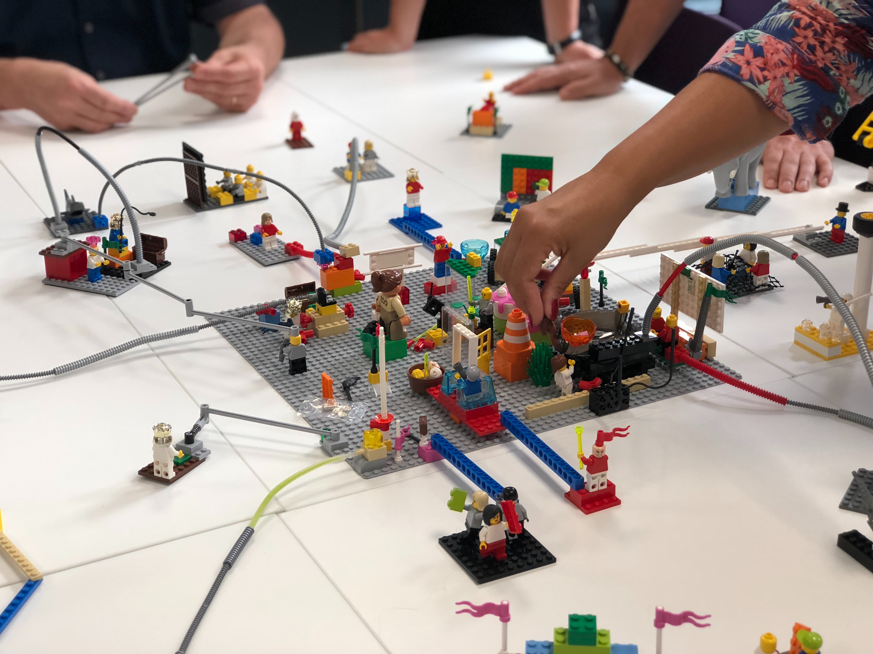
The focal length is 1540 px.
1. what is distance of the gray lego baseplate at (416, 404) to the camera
131 cm
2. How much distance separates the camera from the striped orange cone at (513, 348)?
134 cm
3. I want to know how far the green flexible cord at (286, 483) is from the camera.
120 cm
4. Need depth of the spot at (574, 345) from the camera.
133 cm
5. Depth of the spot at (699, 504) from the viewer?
118 cm
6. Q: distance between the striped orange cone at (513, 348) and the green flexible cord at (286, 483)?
25 cm
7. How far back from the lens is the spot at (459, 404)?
128 cm
